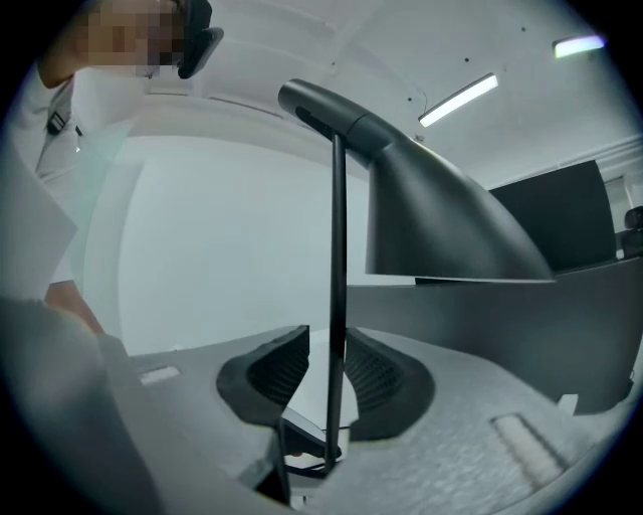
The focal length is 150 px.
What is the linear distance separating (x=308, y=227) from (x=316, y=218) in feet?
0.549

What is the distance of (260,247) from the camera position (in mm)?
1351

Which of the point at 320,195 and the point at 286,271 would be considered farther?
the point at 320,195

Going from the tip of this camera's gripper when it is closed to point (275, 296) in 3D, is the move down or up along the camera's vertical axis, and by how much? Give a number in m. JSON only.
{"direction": "down", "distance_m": 0.327}

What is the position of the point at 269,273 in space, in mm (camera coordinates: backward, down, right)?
(-1356, 166, -490)

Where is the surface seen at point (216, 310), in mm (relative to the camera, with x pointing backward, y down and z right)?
(-1078, 461, -888)

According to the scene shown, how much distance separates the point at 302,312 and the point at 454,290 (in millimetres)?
1371

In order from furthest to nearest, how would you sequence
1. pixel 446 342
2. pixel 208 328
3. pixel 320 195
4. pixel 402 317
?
pixel 320 195 > pixel 208 328 > pixel 402 317 > pixel 446 342

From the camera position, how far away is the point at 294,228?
156.3 centimetres

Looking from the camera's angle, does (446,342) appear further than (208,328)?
No

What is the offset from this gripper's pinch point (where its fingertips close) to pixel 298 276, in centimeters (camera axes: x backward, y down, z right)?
(-138.1, 15.5, -23.0)

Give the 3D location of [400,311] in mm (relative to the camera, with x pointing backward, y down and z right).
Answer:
(-367, 150, 207)

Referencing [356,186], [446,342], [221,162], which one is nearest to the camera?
[446,342]

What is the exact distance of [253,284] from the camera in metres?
1.268

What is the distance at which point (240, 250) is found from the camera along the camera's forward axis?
125.8 cm

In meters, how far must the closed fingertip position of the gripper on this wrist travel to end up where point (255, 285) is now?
1.325

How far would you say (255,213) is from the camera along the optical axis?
137.9 centimetres

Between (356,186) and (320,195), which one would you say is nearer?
(320,195)

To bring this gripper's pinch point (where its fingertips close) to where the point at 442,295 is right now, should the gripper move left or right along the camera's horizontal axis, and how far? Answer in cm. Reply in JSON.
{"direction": "right", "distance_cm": 26.6}

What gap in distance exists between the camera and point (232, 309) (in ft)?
3.757

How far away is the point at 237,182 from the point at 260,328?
1.428 metres

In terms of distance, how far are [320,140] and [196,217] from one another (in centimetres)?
228.9

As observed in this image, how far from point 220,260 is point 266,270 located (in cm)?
41.7

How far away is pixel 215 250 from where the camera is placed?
45.32 inches

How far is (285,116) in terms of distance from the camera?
6.367 ft

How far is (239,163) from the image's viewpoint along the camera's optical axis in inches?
54.16

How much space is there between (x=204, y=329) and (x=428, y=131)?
4366mm
